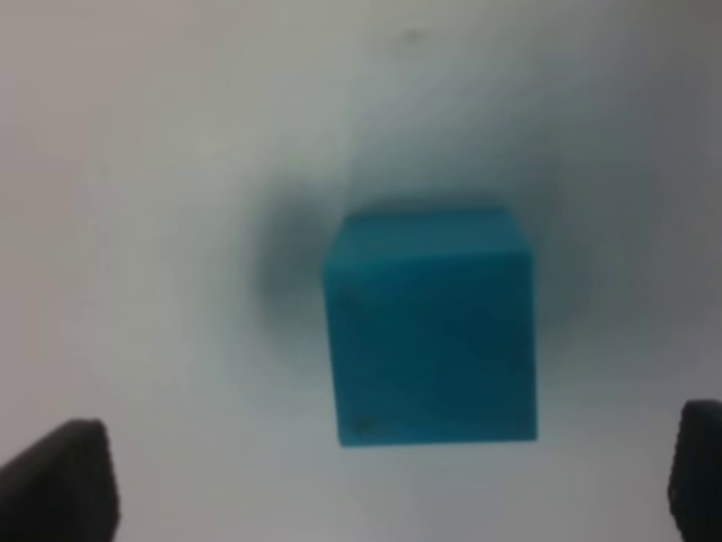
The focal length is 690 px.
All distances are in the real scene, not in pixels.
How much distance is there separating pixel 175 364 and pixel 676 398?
11.8 cm

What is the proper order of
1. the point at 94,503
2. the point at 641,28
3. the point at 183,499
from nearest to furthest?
1. the point at 94,503
2. the point at 641,28
3. the point at 183,499

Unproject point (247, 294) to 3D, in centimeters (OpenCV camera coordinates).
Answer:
(-2.7, 0.5, 15.9)

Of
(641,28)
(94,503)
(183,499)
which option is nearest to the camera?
(94,503)

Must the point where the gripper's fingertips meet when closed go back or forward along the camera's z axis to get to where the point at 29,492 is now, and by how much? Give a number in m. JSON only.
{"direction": "back", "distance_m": 0.027}

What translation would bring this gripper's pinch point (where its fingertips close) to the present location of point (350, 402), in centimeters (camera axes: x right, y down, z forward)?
(-0.5, -0.5, 1.1)

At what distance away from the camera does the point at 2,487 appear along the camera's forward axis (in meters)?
0.092

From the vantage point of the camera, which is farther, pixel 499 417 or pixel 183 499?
pixel 183 499

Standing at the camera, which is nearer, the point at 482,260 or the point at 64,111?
the point at 482,260

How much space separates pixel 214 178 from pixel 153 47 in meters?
0.030

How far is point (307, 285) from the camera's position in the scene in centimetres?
15.9

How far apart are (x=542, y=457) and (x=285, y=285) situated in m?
0.073

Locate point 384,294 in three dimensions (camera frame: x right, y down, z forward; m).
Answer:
(0.004, 0.004, 0.127)

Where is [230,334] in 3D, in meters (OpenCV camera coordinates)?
(-0.031, 0.015, 0.162)

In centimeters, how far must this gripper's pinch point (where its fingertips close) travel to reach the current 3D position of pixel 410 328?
2.2

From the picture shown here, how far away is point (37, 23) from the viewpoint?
148mm

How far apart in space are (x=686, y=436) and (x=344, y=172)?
0.275 ft

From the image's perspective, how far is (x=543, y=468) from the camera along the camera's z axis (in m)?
0.165

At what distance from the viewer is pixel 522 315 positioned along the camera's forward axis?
126 millimetres

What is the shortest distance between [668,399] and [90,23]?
15.3 centimetres

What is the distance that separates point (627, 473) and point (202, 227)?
0.378 feet

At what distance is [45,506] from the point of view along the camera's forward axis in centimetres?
9.7

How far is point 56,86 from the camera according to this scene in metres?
0.151

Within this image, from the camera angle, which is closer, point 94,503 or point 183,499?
point 94,503

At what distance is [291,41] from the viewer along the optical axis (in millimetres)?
146

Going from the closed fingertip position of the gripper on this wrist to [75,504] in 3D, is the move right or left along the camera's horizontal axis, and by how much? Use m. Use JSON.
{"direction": "left", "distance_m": 0.046}

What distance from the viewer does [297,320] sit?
0.160 meters
